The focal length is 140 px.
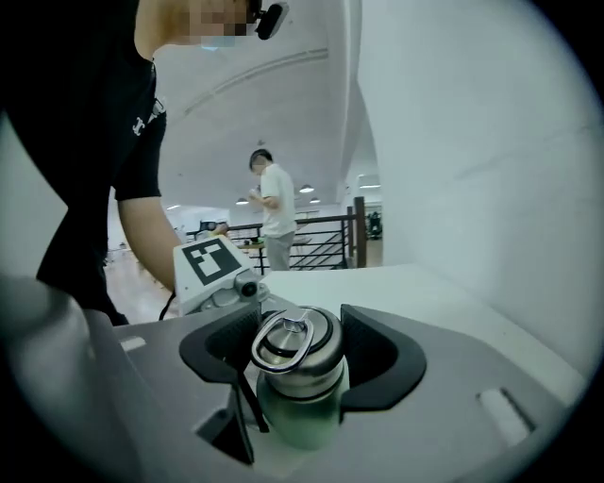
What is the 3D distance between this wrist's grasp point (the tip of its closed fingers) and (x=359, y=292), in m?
0.305

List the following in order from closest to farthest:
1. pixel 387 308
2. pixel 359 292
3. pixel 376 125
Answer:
pixel 387 308 < pixel 359 292 < pixel 376 125

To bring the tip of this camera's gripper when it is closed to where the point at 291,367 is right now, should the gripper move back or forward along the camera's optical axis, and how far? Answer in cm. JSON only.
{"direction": "back", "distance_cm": 3.8}

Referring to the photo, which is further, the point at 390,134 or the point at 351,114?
the point at 351,114

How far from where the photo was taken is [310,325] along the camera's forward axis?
0.094 meters

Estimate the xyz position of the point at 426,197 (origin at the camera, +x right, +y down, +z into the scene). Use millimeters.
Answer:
(442, -145, 408)

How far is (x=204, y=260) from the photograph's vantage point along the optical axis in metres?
0.127

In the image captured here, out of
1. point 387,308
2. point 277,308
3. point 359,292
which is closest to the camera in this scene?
point 277,308

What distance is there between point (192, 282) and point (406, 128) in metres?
0.779

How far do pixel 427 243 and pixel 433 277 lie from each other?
130 millimetres

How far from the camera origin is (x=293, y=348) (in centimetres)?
8.1

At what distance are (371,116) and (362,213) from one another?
4.315 ft

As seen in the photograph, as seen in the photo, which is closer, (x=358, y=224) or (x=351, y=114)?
(x=351, y=114)

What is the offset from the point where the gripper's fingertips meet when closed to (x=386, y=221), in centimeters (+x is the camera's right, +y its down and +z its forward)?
(52.8, -15.8, 70.6)

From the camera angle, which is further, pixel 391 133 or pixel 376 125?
pixel 376 125

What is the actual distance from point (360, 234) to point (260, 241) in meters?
1.424

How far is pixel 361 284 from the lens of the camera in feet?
1.300

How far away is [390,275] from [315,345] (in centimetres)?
44.8

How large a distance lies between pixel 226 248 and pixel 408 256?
713mm

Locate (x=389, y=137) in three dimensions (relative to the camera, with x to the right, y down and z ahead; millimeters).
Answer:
(454, -531, 589)

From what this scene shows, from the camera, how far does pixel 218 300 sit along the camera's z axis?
0.384ft

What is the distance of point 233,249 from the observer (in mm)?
161

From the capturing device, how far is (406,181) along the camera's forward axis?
0.527 meters

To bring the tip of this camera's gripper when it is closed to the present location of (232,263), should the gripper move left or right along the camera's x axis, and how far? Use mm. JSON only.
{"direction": "left", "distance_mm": 70}

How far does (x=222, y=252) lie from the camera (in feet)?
0.487

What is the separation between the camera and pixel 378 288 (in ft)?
1.183

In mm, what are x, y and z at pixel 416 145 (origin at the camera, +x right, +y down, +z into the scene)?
(424, -345, 392)
